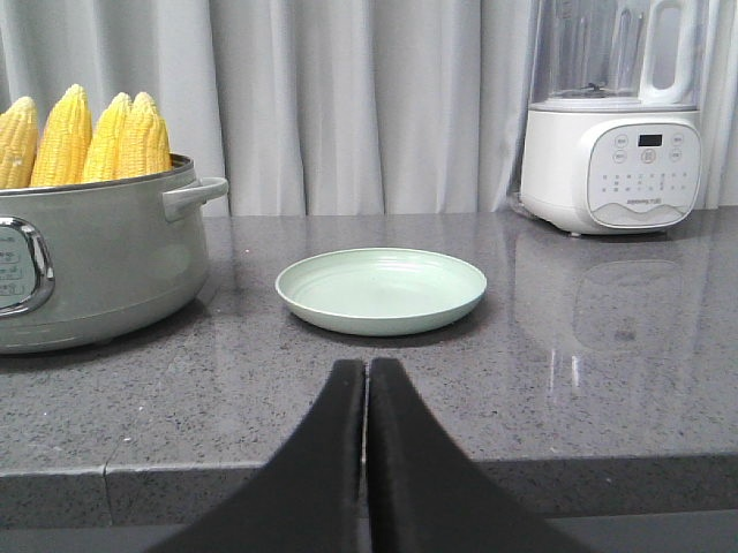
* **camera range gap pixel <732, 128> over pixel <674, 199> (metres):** 0.185
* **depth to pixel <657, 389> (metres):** 0.396
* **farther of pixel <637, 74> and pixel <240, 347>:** pixel <637, 74>
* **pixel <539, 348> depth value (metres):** 0.458
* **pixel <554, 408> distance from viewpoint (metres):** 0.376
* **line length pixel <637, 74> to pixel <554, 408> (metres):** 0.568
